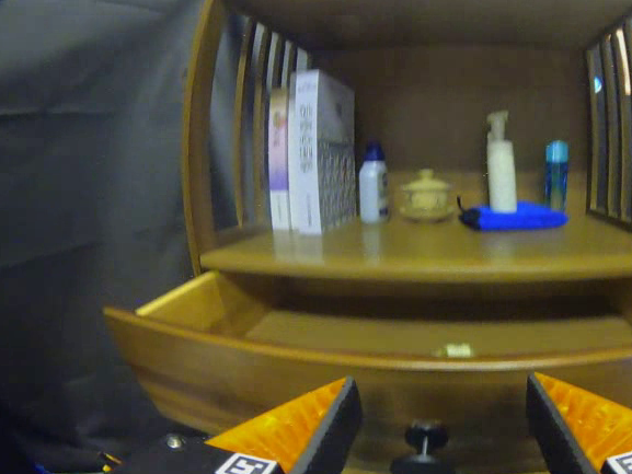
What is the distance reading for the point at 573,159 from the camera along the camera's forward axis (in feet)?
1.67

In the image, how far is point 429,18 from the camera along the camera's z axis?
432 mm

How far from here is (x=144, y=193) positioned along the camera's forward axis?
936 millimetres

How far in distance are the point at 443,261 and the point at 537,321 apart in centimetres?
16.9

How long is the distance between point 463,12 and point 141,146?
35.87 inches

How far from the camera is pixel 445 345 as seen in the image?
13.76 inches

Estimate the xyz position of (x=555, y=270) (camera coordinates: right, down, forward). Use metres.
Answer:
(0.203, 0.036, 0.257)

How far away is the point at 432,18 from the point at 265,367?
0.56m

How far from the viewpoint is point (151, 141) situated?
36.57 inches

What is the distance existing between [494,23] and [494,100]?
6.80 inches

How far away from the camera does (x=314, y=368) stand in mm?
168

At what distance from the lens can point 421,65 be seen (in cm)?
57.5

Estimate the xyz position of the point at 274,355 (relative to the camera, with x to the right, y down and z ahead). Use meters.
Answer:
(-0.025, 0.068, 0.175)

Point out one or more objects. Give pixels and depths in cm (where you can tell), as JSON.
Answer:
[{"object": "countertop", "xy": [429, 251], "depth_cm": 36.5}, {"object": "drawer knob", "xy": [426, 448]}]

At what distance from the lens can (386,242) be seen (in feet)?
1.37

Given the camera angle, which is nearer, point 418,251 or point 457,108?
point 418,251

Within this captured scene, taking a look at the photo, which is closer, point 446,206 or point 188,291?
point 188,291

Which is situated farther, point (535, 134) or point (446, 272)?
point (535, 134)
